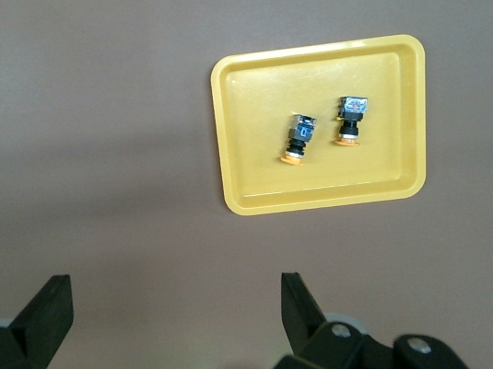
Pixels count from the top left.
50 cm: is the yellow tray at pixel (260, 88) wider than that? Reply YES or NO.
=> NO.
